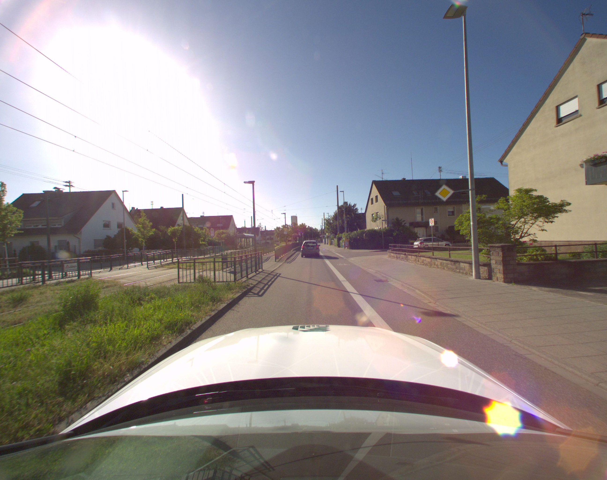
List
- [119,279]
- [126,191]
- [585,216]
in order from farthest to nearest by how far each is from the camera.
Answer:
[126,191]
[585,216]
[119,279]

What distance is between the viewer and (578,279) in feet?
21.6

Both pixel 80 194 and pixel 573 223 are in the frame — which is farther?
pixel 80 194

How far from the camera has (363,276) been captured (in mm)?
9535

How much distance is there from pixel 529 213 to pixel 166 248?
46.5 m

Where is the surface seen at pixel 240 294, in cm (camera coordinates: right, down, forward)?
(-183, 152, 620)

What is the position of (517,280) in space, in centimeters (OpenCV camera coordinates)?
(606, 120, 657)

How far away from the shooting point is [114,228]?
3289cm

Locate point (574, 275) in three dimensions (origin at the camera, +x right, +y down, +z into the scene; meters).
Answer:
(7.82, 1.08, 6.66)

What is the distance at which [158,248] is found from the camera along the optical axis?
133 ft

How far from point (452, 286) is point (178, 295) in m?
7.35

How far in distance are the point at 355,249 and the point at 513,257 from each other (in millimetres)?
23910

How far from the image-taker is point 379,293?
20.8 ft

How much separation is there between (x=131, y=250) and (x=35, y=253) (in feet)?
27.8

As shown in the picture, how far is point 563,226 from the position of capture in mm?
12646

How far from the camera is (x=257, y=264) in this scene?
36.4ft

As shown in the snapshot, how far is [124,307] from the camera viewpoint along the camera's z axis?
4454mm

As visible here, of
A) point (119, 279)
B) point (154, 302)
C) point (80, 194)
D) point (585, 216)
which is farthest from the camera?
point (80, 194)

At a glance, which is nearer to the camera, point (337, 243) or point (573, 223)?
point (573, 223)

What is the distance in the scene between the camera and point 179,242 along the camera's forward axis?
41108 mm

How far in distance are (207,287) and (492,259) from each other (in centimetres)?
829

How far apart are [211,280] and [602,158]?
17.2 m

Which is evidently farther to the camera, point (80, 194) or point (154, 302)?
point (80, 194)
